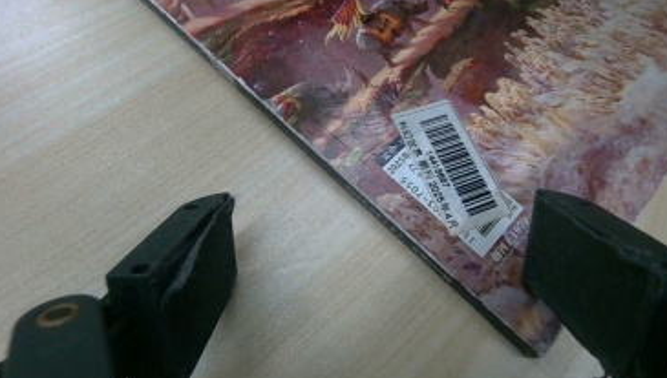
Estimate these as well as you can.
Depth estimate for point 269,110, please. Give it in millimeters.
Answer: Roughly 119 millimeters
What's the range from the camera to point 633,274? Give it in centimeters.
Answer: Roughly 6.0 centimeters
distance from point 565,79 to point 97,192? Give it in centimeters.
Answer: Roughly 14.7 centimeters
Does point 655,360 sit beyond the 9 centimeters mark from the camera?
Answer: No
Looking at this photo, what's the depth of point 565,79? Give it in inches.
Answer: Roughly 5.0 inches
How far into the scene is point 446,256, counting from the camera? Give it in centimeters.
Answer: Roughly 10.1 centimeters
